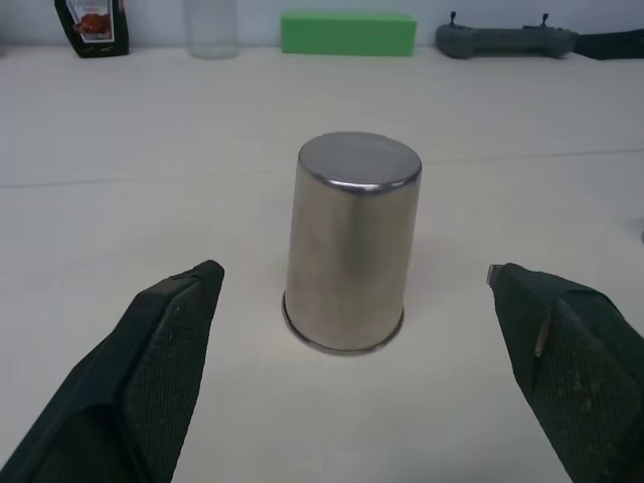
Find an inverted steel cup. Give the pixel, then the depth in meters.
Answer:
[351,247], 0.167 meters

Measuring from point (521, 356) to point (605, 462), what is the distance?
25 millimetres

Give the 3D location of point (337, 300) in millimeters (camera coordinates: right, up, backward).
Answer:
(6, -26, -181)

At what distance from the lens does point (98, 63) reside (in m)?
0.556

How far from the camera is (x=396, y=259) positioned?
179 millimetres

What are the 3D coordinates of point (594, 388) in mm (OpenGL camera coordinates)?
(43, -23, -63)

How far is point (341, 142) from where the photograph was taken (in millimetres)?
184

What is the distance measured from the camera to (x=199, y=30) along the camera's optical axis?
1.921ft

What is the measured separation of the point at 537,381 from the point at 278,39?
665mm

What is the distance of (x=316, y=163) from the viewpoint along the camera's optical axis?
0.546ft

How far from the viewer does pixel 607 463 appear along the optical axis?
61 millimetres

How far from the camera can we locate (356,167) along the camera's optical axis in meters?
0.166

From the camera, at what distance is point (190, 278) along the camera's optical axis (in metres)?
0.088

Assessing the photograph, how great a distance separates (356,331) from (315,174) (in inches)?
3.06

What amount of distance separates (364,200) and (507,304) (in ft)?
0.254

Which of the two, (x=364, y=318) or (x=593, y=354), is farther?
(x=364, y=318)

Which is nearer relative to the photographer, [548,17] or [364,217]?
[364,217]

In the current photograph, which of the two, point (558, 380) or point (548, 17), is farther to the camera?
point (548, 17)
